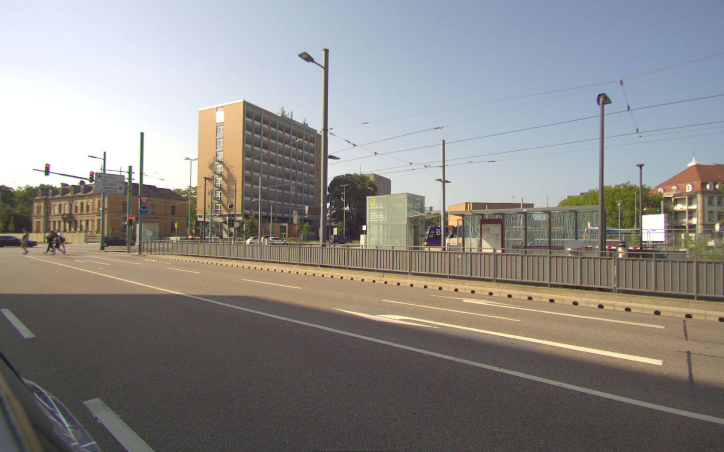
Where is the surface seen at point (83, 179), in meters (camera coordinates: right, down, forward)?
(-20.68, -3.35, 28.51)

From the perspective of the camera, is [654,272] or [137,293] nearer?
[654,272]

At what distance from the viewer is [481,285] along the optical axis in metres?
10.7

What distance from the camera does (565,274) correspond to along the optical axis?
31.0 feet

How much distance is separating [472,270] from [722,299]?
526cm

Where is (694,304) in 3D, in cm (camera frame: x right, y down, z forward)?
(696, 161, 776)

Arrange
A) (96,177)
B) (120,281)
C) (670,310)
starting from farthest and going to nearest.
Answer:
(96,177), (120,281), (670,310)

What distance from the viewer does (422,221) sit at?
27.8 m

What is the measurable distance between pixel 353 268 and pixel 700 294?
9.54 m

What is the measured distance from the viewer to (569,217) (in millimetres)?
19096

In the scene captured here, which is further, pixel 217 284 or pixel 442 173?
pixel 442 173

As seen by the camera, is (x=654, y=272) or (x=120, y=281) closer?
(x=654, y=272)

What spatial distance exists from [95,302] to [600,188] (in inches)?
463

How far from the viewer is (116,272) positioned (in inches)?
566

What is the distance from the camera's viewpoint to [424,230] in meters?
28.0

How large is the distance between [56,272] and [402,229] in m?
18.7

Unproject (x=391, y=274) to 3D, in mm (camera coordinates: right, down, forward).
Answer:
(1196, 1652, 12755)

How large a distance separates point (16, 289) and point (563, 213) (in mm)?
21701

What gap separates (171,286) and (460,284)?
8217 millimetres

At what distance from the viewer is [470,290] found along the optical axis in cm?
1043

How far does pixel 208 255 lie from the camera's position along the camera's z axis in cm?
2133

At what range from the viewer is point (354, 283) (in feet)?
40.4

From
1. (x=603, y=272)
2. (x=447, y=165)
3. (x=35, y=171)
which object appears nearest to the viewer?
(x=603, y=272)
